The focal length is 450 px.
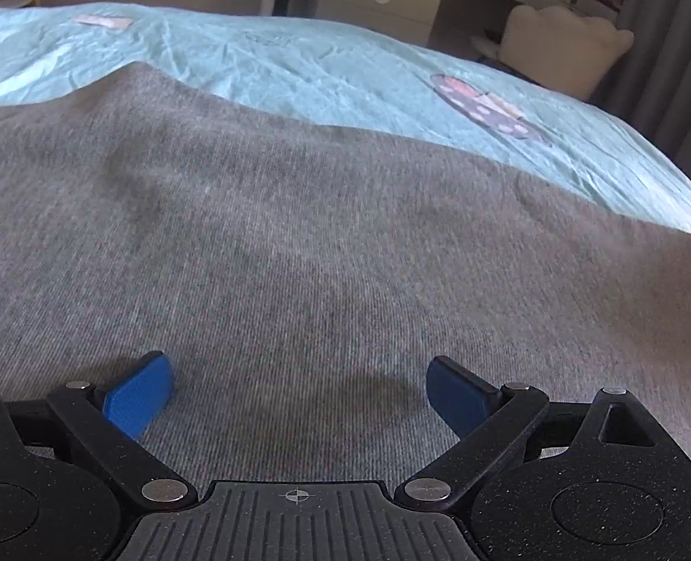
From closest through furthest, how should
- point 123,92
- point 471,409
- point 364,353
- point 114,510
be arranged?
point 114,510, point 471,409, point 364,353, point 123,92

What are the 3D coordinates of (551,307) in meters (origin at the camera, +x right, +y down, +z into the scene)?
(0.110, 0.016, 0.221)

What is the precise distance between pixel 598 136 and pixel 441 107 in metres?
0.270

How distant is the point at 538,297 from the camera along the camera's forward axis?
0.736 ft

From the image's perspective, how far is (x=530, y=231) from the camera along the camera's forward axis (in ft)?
0.868

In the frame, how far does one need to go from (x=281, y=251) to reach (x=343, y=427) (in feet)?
0.261

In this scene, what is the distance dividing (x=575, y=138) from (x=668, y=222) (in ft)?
0.518

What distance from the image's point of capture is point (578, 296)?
0.770ft

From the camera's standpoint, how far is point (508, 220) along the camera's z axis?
0.868 feet

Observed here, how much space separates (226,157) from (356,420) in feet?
0.481

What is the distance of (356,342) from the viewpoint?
0.556 feet

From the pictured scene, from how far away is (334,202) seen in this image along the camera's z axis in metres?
0.231

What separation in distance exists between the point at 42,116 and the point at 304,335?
183 mm

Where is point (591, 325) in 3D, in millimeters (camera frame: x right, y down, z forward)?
(136, 26, 220)

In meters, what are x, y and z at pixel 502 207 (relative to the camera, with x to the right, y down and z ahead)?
(0.101, -0.045, 0.271)

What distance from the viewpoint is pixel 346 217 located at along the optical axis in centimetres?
22.7

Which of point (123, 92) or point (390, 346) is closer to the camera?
point (390, 346)

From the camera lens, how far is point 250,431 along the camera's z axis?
0.444 ft

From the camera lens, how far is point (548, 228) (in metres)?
0.273

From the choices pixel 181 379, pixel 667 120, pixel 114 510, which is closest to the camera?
pixel 114 510

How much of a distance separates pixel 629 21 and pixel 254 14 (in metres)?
1.491

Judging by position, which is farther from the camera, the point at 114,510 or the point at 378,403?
the point at 378,403
